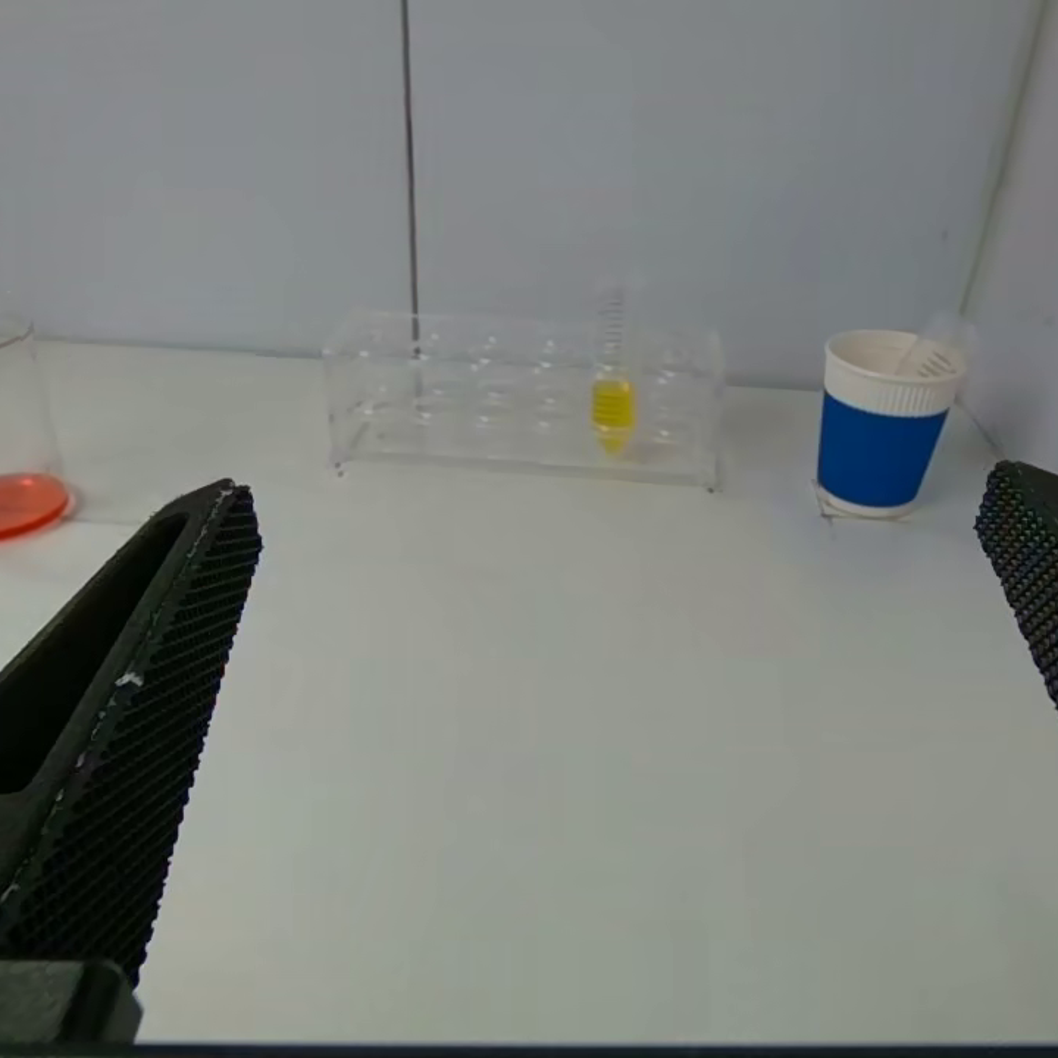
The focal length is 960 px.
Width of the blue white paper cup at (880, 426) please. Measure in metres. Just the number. 0.063
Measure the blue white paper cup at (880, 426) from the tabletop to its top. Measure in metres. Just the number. 0.088
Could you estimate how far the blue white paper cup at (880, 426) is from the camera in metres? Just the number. 0.519
